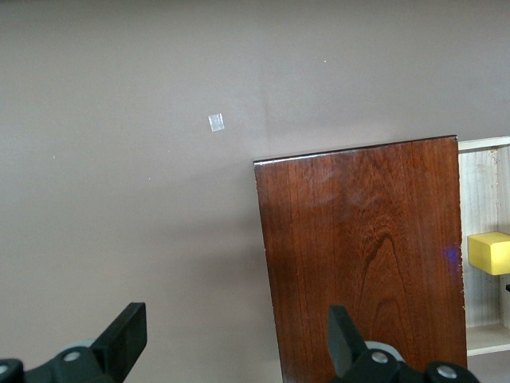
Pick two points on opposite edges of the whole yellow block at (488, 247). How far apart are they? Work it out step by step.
Actual size: about 6.5 cm
Edge pixels: (488, 232), (488, 273)
Apparent size = 273 - 232 = 41 px
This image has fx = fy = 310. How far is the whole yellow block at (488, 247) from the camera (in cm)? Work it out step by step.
Distance = focal length * actual size / apparent size = 310 * 6.5 / 41 = 49.1 cm
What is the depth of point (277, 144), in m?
0.583
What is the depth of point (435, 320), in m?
0.411
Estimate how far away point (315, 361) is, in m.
0.415
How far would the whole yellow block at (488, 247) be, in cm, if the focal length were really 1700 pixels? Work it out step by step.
Distance = focal length * actual size / apparent size = 1700 * 6.5 / 41 = 269.5 cm
